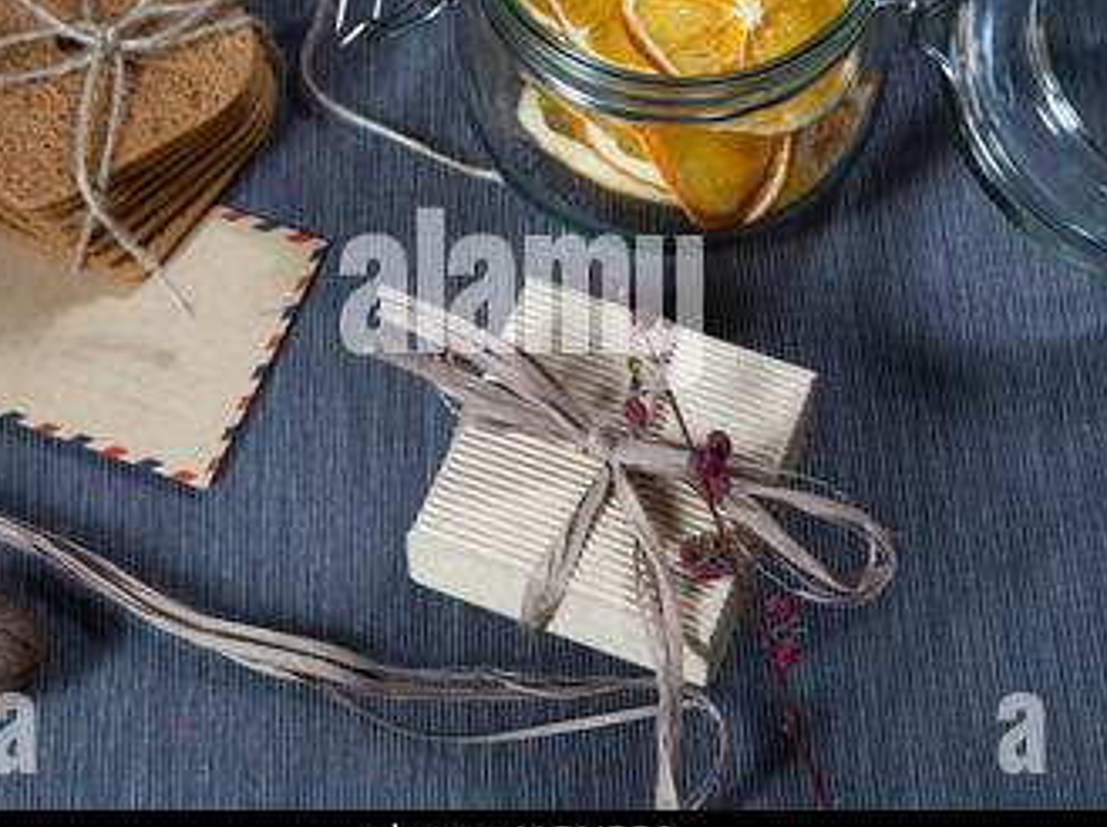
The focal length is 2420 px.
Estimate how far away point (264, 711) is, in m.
0.55
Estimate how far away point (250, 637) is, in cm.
54.6
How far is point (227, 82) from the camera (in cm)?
57.7
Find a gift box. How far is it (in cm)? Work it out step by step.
Position in the image: (553, 479)
Edge pixels: (462, 600), (741, 347)
Apparent span = sqrt((741 - 462)^2 + (600 - 347)^2) = 377 px
Physical span: about 8.4 cm
Depth = focal length * physical span / apparent span = 2420 * 8.4 / 377 = 53.9 cm
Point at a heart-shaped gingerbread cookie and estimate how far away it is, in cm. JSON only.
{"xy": [42, 115], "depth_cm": 56.9}
